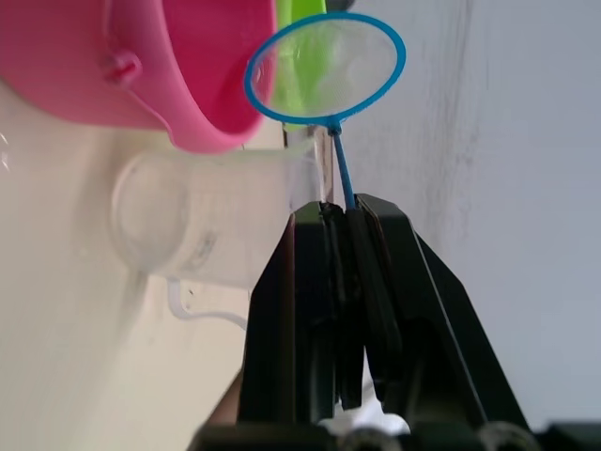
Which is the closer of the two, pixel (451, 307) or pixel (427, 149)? That would be pixel (451, 307).
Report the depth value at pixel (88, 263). The depth is 8.4 in.
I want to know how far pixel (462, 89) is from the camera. The depth is 23.1 in.
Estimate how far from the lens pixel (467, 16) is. 21.6 in, roughly.
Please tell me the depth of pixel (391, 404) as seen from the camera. 2.5 in from the camera.
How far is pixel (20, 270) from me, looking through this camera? Somewhere near 6.9 in.
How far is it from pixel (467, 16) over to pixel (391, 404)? That's roughly 25.1 in.
